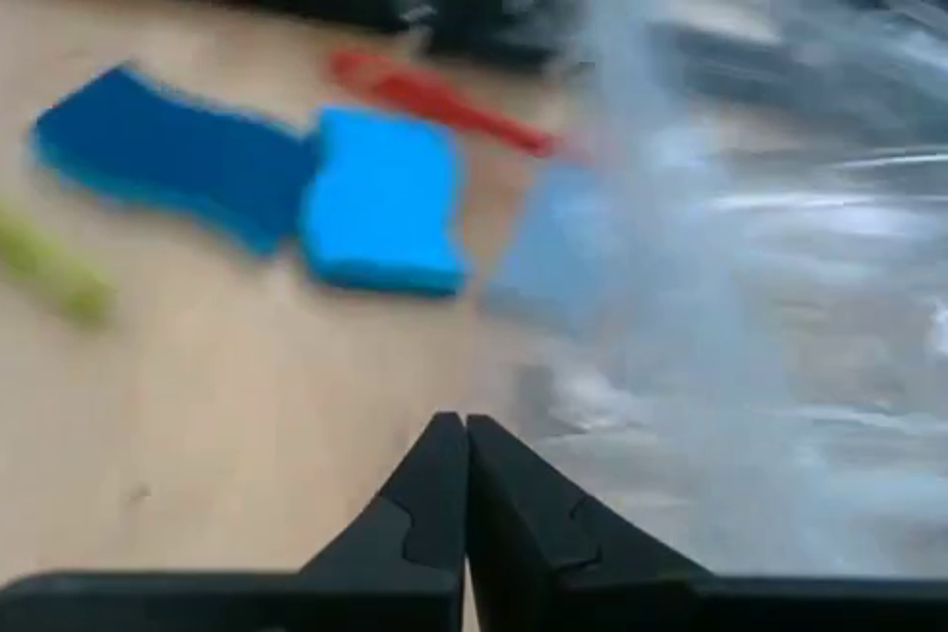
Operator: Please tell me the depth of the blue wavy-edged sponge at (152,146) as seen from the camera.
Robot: 27.5 cm
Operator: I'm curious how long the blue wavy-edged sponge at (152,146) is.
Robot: 11.5 cm
